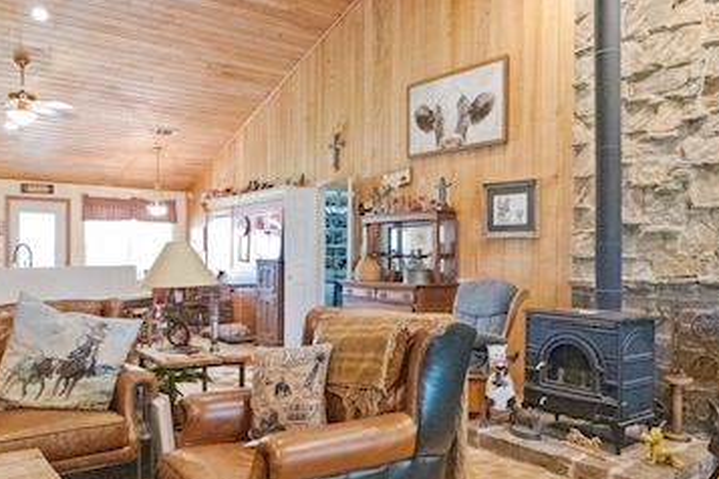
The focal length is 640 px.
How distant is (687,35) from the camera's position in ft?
13.1

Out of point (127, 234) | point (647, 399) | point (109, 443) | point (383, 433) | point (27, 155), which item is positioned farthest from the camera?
point (127, 234)

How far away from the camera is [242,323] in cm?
824

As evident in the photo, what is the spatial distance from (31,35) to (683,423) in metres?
6.69

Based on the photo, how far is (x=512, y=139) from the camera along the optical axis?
519 centimetres

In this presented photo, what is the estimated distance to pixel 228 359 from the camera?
136 inches

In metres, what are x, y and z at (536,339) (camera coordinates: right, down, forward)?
(1.08, 0.61, 3.88)

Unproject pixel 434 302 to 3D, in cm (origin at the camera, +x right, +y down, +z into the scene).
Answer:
(64, 55, 550)

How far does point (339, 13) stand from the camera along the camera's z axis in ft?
23.6

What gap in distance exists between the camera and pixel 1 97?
7.48m

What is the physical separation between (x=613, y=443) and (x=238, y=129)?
706 centimetres

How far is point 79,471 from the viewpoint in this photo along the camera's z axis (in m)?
2.80

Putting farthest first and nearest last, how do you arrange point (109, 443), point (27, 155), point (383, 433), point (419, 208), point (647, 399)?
point (27, 155), point (419, 208), point (647, 399), point (109, 443), point (383, 433)

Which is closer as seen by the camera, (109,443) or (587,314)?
(109,443)

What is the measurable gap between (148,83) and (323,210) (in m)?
2.58

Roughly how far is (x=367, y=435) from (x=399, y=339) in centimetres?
45

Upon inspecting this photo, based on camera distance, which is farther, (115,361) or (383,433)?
(115,361)

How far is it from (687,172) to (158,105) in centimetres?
633

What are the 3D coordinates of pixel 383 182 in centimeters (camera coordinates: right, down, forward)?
(24, -57, 646)

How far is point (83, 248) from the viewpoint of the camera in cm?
1034

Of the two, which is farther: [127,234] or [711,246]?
[127,234]

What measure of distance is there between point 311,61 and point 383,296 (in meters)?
3.36

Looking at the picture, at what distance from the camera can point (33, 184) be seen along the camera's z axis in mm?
9847
